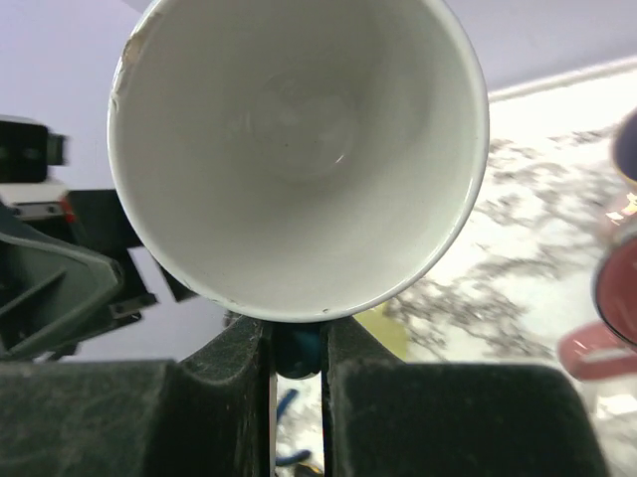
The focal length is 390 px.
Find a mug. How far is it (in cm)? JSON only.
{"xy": [273, 223], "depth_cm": 12.3}
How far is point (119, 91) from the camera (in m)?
0.085
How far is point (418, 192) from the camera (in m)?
0.105
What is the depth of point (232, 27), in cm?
9.3
